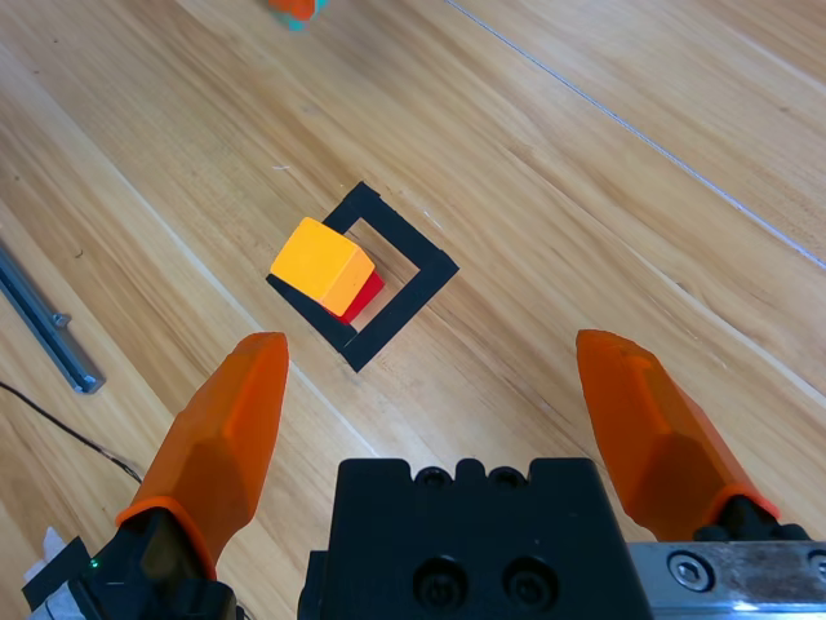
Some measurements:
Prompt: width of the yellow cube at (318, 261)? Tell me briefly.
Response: For the yellow cube at (318, 261), the width is 2.0 in.

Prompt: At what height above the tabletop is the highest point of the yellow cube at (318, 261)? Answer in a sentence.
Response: The top of the yellow cube at (318, 261) is 3.2 in above the tabletop.

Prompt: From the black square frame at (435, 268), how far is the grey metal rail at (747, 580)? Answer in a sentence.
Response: As the crow flies, the black square frame at (435, 268) to the grey metal rail at (747, 580) is 11.7 in.

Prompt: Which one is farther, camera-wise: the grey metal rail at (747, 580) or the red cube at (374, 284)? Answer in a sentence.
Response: Between the grey metal rail at (747, 580) and the red cube at (374, 284), the object deeper in the scene is the red cube.

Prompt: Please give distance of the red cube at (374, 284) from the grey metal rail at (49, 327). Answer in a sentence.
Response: The vector from the red cube at (374, 284) to the grey metal rail at (49, 327) has a length of 10.1 in.

